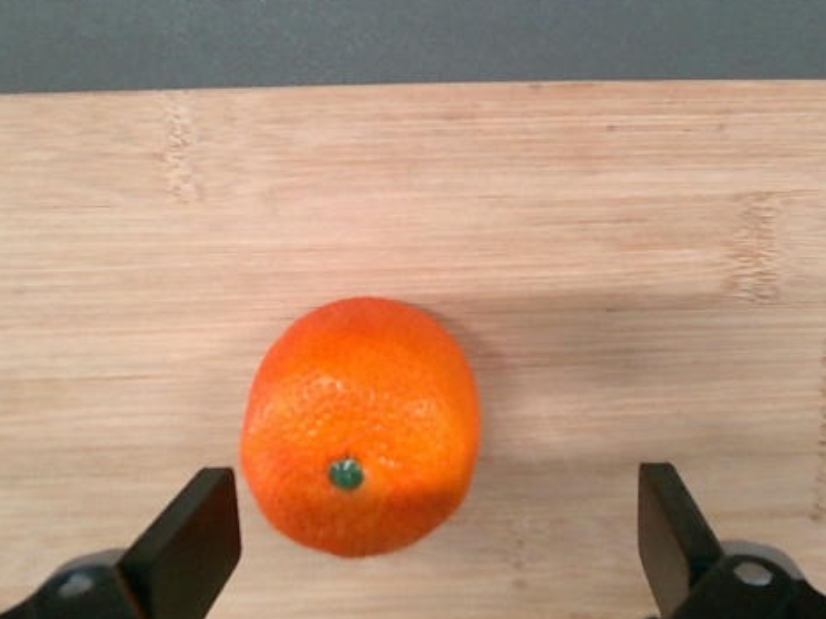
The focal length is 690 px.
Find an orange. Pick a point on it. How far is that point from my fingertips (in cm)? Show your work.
Where the fingertips would meet: at (440, 510), depth ≈ 16.4 cm
Orange: at (362, 424), depth ≈ 17.4 cm
Forward = object depth - fingertip depth = 17.4 - 16.4 = 1.0 cm
Right of the fingertips ≈ -2.0 cm
Down from the fingertips ≈ -1.8 cm
Straight-line distance = √(forward² + right² + down²) = √(1.0² + (-2.0)² + (-1.8)²) = 2.9 cm
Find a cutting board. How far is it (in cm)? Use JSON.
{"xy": [669, 268], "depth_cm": 22.4}
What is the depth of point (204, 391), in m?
0.228
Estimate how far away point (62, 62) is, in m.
0.218
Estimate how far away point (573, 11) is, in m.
0.221
